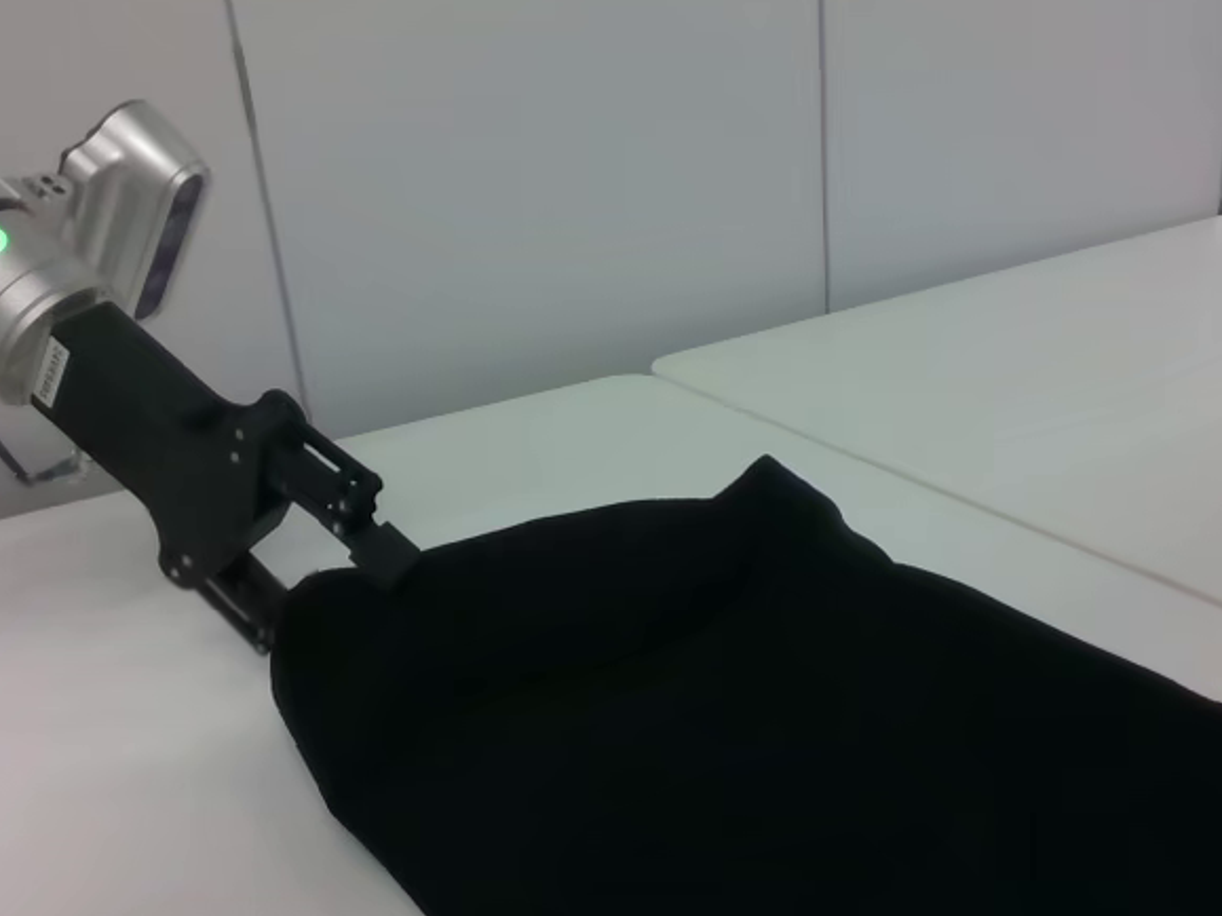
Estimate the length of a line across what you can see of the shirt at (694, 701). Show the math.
Physical size ~ 31.9 cm
Opposite edges: (277, 701), (1214, 701)
Size in pixels = 1214 - 277 = 937 px
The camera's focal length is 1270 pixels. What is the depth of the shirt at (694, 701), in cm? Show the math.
Depth = focal length * physical size / size in pixels = 1270 * 31.9 / 937 = 43.2 cm
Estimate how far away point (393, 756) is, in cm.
42.6
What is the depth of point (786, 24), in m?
0.884
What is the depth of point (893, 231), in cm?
97.5
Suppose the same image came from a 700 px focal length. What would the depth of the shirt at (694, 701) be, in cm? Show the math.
Depth = focal length * physical size / size in pixels = 700 * 31.9 / 937 = 23.8 cm
